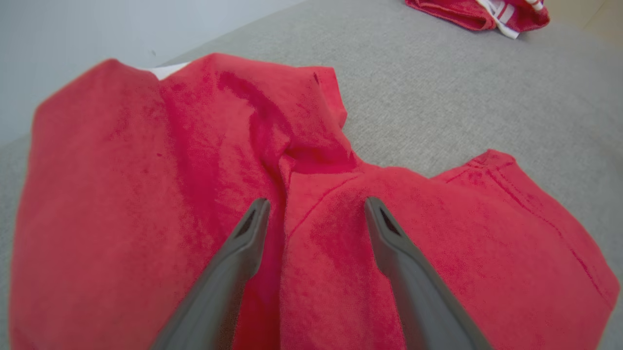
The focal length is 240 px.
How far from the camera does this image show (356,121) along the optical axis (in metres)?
0.189

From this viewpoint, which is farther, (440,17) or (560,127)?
(440,17)

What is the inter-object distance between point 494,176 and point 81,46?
1.684 feet

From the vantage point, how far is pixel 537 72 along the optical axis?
244mm

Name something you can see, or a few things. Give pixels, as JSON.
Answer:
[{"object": "garment", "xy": [145, 169]}]

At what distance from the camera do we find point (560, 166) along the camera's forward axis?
0.543 feet

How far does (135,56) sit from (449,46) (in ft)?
1.510

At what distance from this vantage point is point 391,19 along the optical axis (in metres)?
0.320

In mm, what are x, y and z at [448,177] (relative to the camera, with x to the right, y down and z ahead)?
(89, 8, 155)

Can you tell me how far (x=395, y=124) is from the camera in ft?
0.613

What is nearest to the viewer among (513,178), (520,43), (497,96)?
(513,178)

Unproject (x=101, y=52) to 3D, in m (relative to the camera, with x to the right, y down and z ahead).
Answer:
(-0.317, -0.169, 0.331)

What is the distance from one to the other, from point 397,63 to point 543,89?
0.483 feet

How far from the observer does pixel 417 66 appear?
9.60 inches

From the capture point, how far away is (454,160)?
165 mm

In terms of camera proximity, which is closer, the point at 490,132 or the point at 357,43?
the point at 490,132

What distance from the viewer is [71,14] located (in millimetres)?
284

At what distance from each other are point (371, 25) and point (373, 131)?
0.214 m
